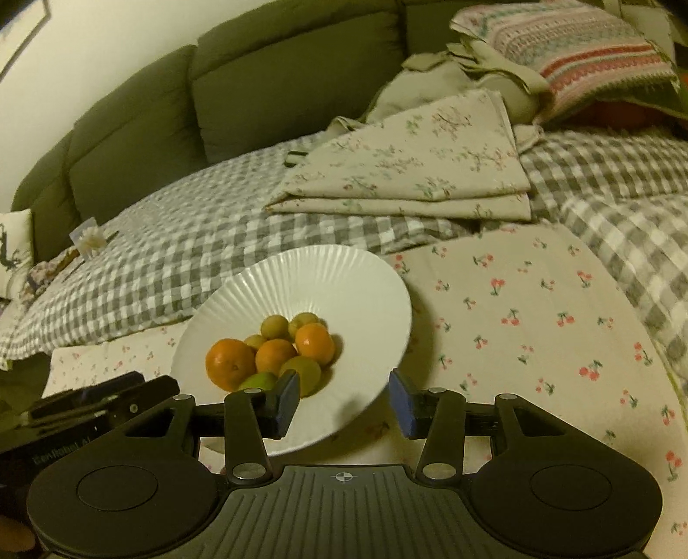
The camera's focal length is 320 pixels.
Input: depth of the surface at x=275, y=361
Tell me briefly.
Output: The z-distance from the camera to the surface at x=275, y=361 is 23.4 cm.
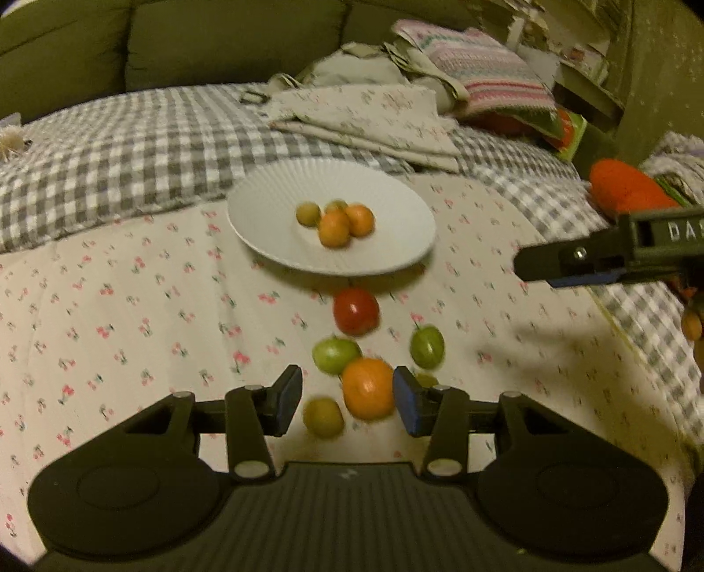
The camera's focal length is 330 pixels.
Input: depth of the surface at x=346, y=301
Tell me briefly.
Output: The z-distance from the camera to the surface at x=346, y=301 is 25.4 cm.
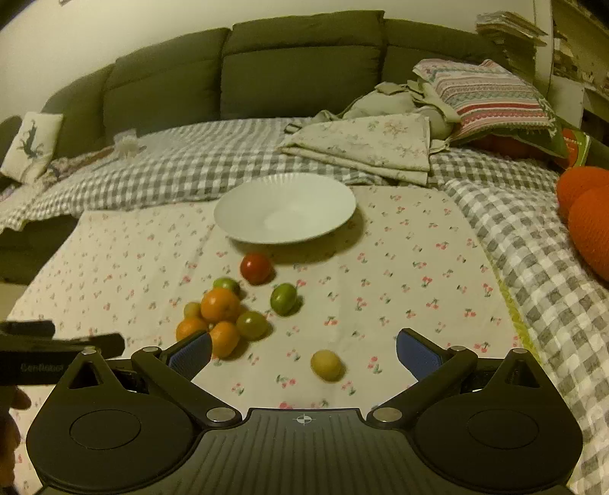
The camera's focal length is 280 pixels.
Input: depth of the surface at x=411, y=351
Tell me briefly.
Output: The z-distance from the camera to the surface at x=411, y=351 is 10.9 cm.
